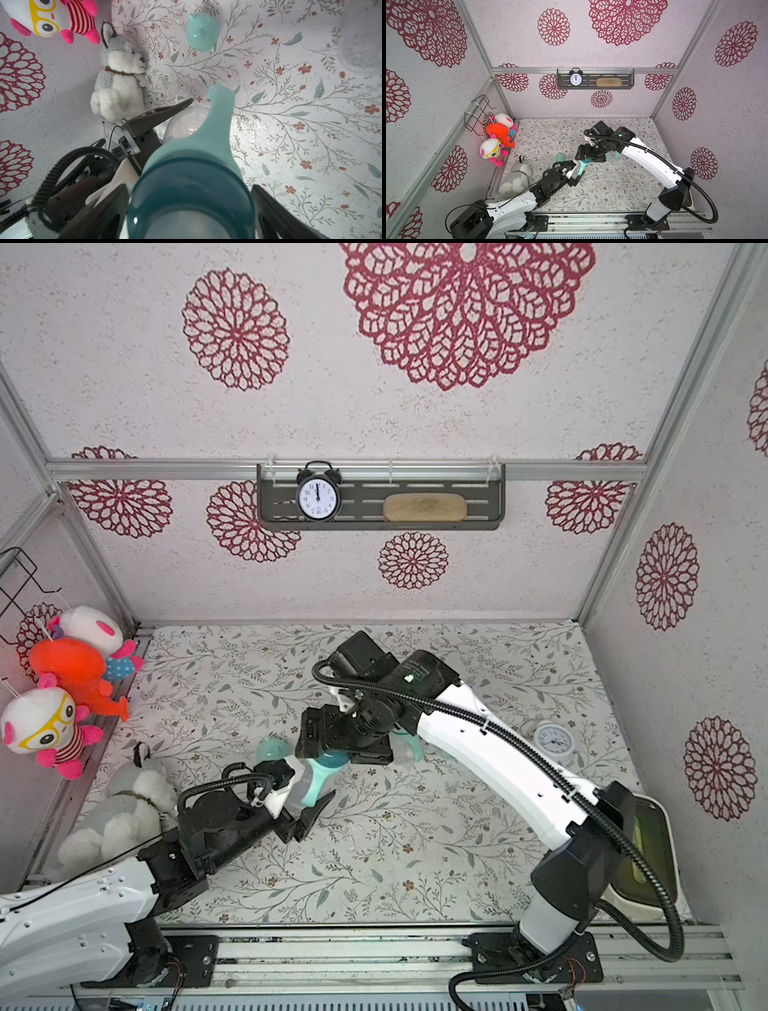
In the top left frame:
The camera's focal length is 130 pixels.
Input: how much do we shift the wrist sideways to center the fingers on the mint eared dome cap near [202, 31]
Output: 2.3 centimetres to the right
Input: how much do we shift the wrist sideways to center the fingers on the grey plush husky near [119, 79]
Output: 19.7 centimetres to the left
Input: Determine if the end effector, advanced 10 centimetres along its pointing direction, would still be short of the mint eared dome cap near [202, 31]. Answer yes or no.
Output: Yes
Input: in gripper frame, up/down to the mint eared dome cap near [202, 31]?
Output: 11.1 centimetres up
Input: From what the wrist cam shows, up or down to be dead-on the grey plush husky near [119, 79]?
Output: Up
